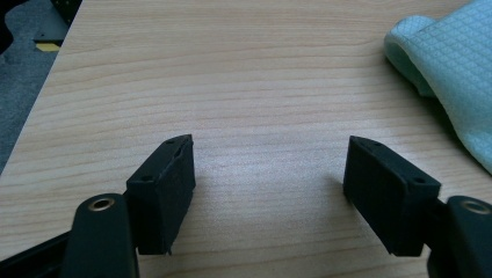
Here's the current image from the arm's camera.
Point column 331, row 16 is 0 centimeters above the table.
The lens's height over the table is 10 centimeters.
